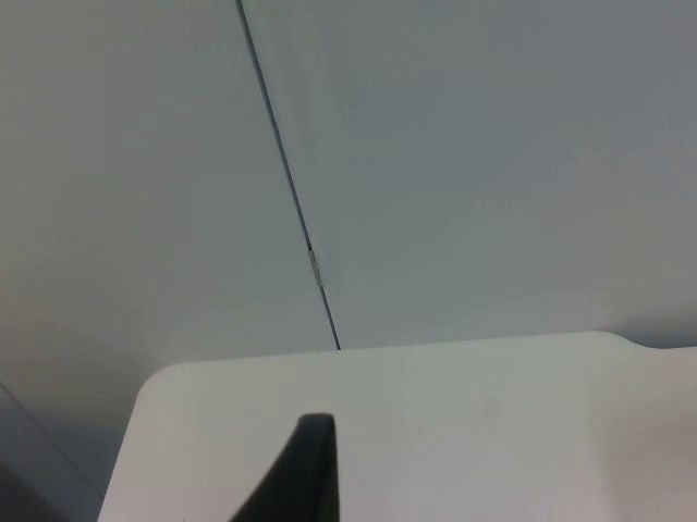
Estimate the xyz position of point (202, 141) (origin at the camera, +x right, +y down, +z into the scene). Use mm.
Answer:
(-120, -105, 535)

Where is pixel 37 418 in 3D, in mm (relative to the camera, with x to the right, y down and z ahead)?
(-383, 177, 821)

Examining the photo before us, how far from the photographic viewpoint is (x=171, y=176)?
1.839 ft

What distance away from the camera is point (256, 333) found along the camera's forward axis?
699 millimetres

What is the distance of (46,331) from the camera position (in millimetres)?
708

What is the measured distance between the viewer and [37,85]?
505 millimetres

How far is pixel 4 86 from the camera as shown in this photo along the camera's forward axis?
507 millimetres

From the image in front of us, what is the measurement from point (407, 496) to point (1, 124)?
451 mm

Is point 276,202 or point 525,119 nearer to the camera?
point 525,119

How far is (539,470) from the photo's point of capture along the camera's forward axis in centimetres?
57.8

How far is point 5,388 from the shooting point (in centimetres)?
78.2

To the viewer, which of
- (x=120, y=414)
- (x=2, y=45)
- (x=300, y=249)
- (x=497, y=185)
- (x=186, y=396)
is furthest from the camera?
(x=120, y=414)

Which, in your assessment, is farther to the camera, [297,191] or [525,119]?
[297,191]

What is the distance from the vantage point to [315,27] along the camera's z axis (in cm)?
46.7

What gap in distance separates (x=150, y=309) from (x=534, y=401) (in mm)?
387

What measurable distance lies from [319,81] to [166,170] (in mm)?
155

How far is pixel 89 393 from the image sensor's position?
784 mm

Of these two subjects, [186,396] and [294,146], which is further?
[186,396]

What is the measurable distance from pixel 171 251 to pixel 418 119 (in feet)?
0.865

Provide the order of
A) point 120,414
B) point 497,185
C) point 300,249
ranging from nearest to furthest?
point 497,185
point 300,249
point 120,414

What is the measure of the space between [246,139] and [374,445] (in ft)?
0.985

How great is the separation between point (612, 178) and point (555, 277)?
0.117 meters

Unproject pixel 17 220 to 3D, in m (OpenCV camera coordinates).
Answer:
(-0.298, -0.047, 0.601)
